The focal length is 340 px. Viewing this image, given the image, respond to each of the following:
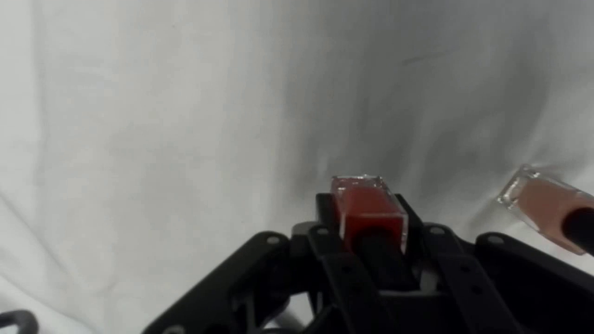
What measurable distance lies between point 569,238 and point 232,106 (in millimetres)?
183

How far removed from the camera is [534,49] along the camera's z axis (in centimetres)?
17.9

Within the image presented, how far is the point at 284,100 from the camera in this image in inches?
7.79

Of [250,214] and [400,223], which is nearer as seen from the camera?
[400,223]

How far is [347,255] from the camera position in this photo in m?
0.10

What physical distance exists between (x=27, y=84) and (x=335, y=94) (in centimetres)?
18.6

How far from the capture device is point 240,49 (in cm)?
19.1

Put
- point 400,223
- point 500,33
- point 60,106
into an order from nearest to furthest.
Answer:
1. point 400,223
2. point 500,33
3. point 60,106

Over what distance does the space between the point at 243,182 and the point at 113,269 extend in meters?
0.12

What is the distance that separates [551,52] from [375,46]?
0.09 m

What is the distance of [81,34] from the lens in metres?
0.20

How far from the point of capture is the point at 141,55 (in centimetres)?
19.6

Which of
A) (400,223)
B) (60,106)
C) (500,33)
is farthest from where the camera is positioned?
(60,106)

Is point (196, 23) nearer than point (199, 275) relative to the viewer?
Yes

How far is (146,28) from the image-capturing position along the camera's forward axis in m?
0.19

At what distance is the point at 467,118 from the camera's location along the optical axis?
0.19m

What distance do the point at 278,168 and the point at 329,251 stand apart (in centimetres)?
10.3

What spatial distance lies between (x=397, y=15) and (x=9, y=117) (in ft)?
0.79

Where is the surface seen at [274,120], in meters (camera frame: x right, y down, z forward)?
(-0.015, -0.029, 0.202)

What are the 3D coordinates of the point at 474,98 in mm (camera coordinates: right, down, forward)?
(97, -40, 189)

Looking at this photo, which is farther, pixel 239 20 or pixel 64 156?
pixel 64 156

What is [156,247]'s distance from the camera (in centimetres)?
23.2

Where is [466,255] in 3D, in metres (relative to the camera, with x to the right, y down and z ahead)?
(0.051, 0.027, 0.105)
